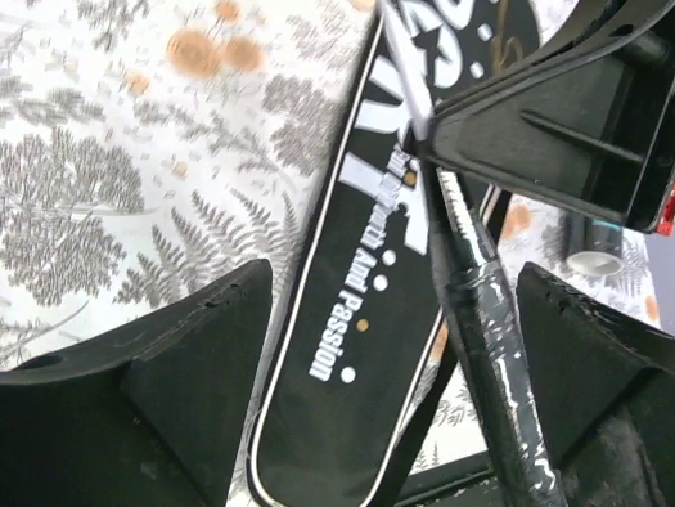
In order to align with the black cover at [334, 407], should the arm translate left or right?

left

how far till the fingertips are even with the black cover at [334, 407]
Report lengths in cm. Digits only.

4.1

